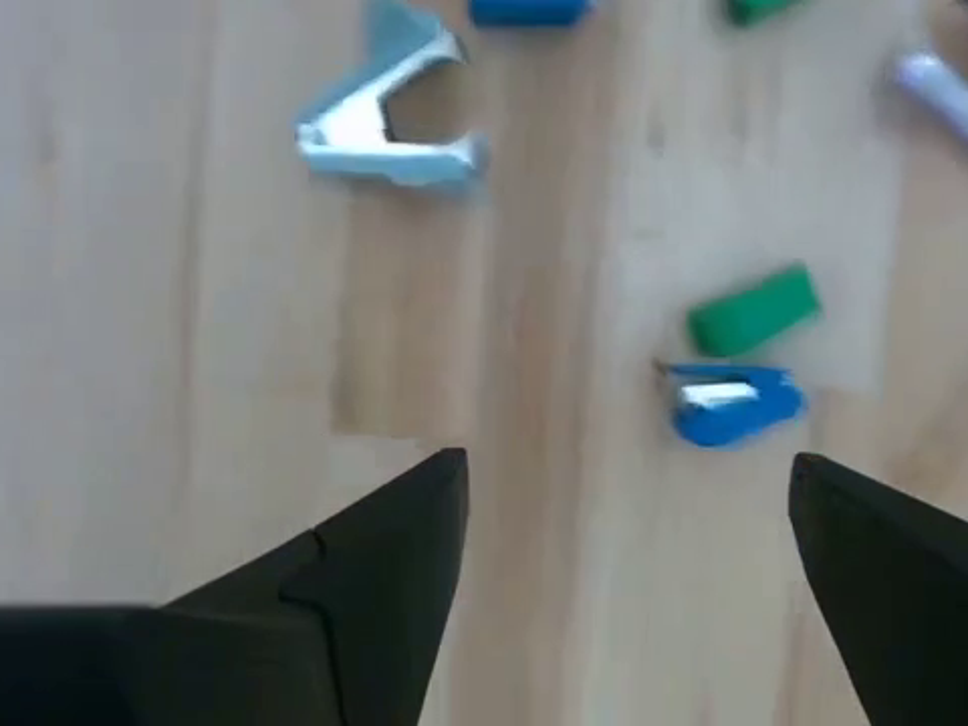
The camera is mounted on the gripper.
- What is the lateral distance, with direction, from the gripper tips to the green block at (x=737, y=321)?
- 3.8 centimetres to the right
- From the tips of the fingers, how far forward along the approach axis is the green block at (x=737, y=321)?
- about 9.0 centimetres
